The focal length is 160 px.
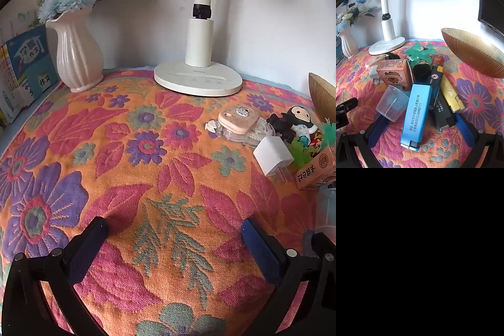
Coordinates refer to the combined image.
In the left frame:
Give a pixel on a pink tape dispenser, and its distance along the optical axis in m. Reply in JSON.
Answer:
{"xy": [237, 121], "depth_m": 0.138}

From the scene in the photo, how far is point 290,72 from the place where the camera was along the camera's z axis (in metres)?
0.267

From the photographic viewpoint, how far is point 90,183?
12.7 cm

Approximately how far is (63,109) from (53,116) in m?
0.022

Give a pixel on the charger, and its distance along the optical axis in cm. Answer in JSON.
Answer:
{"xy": [273, 155], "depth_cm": 11.4}

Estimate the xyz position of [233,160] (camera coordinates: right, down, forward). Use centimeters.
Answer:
(6.1, -0.7, 14.0)

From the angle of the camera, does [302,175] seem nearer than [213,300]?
No

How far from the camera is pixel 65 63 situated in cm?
18.8

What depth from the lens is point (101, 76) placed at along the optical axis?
0.867 feet

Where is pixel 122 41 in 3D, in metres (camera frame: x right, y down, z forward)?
(-0.113, -0.304, 0.282)

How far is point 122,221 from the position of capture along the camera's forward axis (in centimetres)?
10.9

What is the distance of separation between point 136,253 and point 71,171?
0.325ft

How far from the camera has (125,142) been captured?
0.155m

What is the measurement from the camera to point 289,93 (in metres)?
0.240

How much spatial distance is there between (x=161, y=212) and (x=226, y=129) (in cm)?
10.4

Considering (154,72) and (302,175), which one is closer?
(302,175)

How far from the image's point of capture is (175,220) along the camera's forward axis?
4.30 inches

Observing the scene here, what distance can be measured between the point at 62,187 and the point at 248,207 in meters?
0.163

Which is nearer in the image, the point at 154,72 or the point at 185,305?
the point at 185,305
